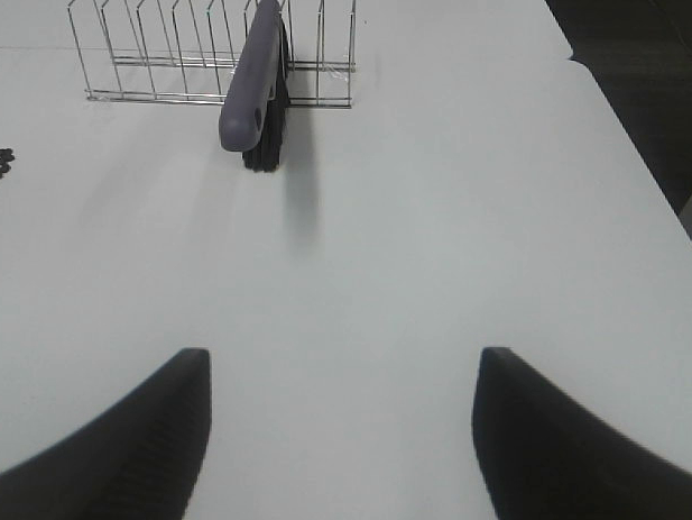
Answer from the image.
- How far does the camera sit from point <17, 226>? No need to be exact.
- approx. 49 cm
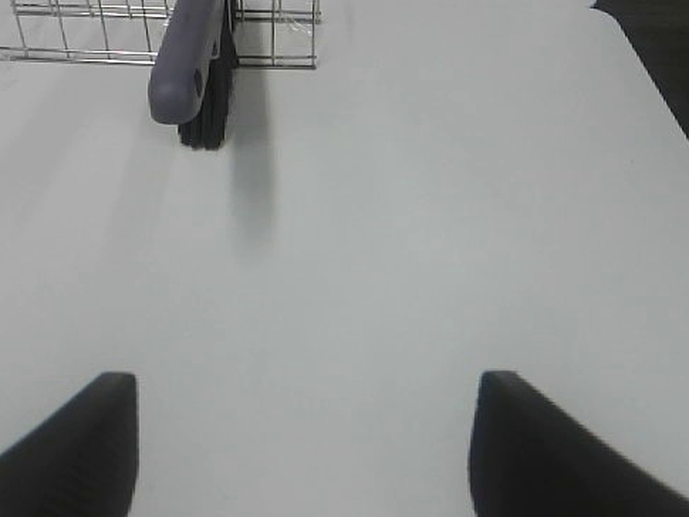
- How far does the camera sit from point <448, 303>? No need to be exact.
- approx. 46 cm
